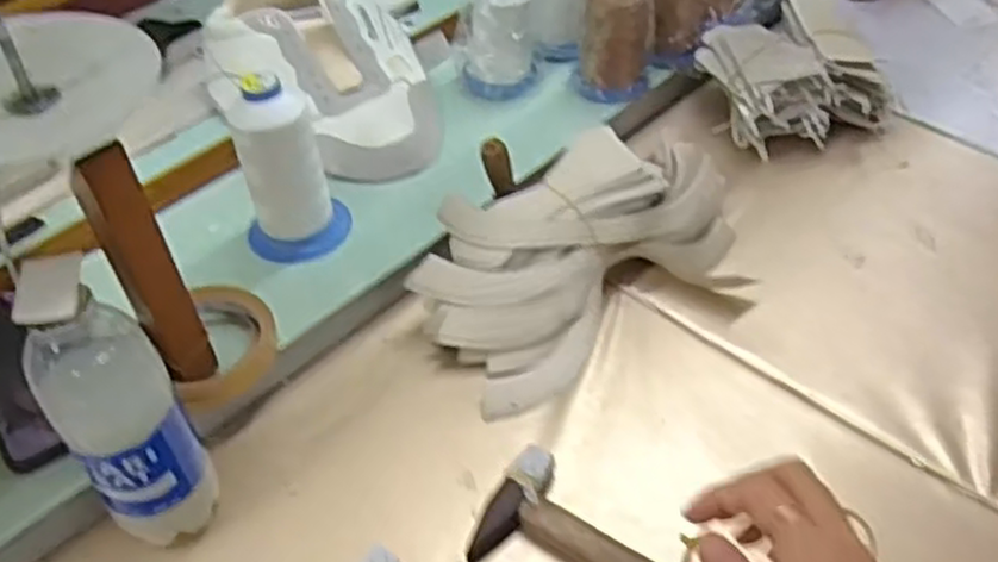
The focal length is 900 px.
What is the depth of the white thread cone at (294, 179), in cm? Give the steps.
Edge pixels: (266, 71), (305, 261)
Real size ≈ 14.7 cm
Apparent size = √((305 - 266)² + (261 - 71)²) = 194 px
Depth = focal length · real size / apparent size = 900 · 14.7 / 194 = 68.2 cm
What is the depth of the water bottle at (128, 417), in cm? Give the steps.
Edge pixels: (22, 263), (201, 530)
Real size ≈ 18.0 cm
Apparent size = √((201 - 22)² + (530 - 263)²) = 321 px
Depth = focal length · real size / apparent size = 900 · 18.0 / 321 = 50.5 cm
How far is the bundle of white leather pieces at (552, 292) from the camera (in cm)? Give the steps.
Edge pixels: (428, 336), (716, 168)
Real size ≈ 25.3 cm
Apparent size = √((716 - 428)² + (336 - 168)²) = 333 px
Depth = focal length · real size / apparent size = 900 · 25.3 / 333 = 68.4 cm
